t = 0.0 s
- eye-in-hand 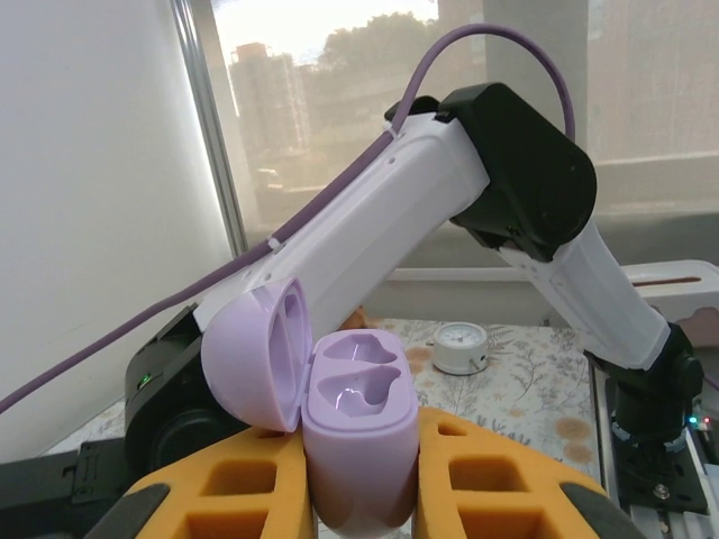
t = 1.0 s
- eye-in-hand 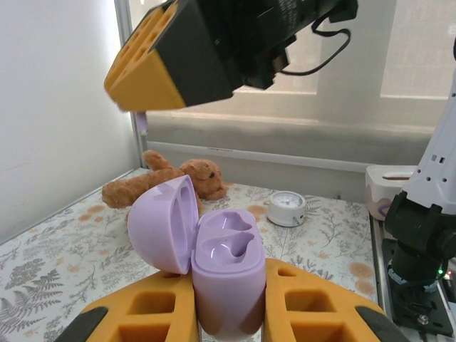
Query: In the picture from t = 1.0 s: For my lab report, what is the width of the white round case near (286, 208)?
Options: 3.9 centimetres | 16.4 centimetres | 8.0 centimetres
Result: 8.0 centimetres
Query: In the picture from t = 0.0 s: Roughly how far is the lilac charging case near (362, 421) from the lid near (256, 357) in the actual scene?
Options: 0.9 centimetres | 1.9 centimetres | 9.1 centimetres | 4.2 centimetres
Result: 1.9 centimetres
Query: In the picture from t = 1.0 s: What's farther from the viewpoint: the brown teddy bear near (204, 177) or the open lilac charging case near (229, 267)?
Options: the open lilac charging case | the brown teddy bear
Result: the brown teddy bear
